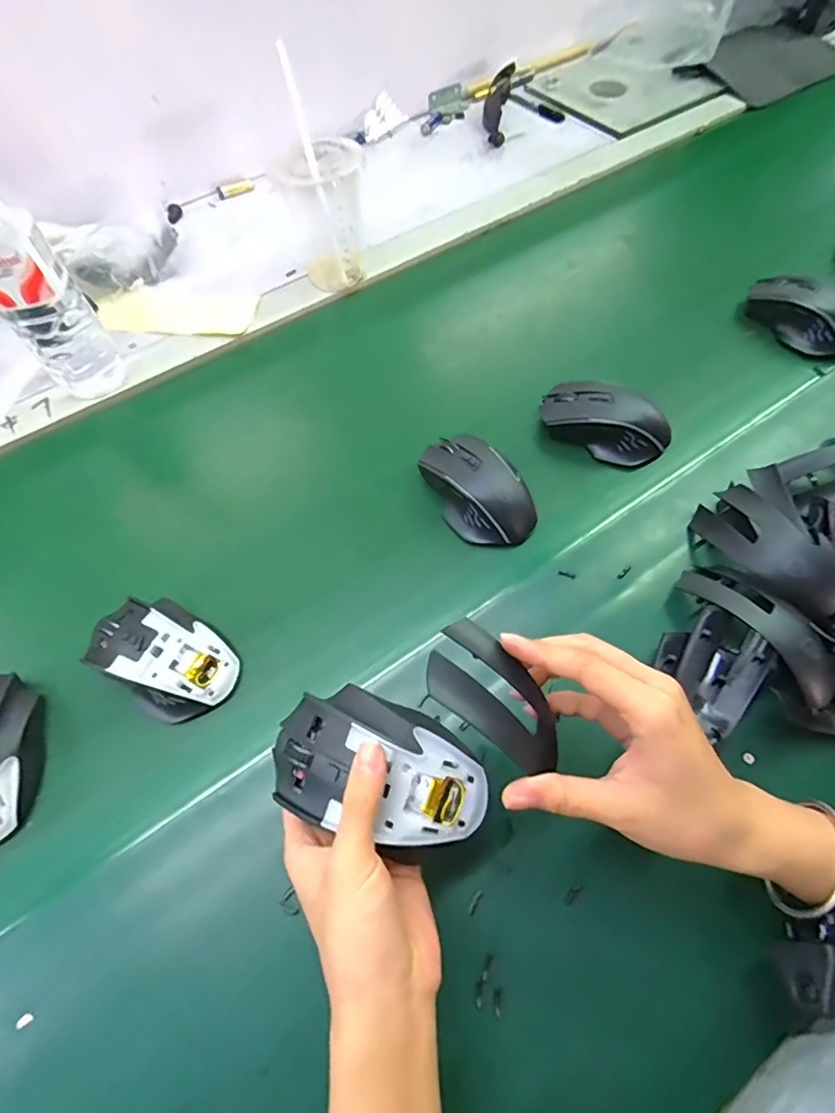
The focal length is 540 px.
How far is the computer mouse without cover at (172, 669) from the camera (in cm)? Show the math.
Edge pixels: (109, 614), (223, 703)
Physical size ≈ 10.7 cm
Apparent size = √((223 − 109)² + (703 − 614)²) = 145 px
Depth = focal length × physical size ÷ apparent size = 540 × 10.7 ÷ 145 = 39.8 cm
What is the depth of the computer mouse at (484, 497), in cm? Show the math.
Edge pixels: (454, 436), (511, 546)
Physical size ≈ 10.8 cm
Apparent size = √((511 − 454)² + (546 − 436)²) = 124 px
Depth = focal length × physical size ÷ apparent size = 540 × 10.8 ÷ 124 = 47.0 cm
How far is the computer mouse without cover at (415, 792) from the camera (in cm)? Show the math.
Edge pixels: (278, 733), (485, 816)
Physical size ≈ 11.8 cm
Apparent size = √((485 − 278)² + (816 − 733)²) = 223 px
Depth = focal length × physical size ÷ apparent size = 540 × 11.8 ÷ 223 = 28.6 cm
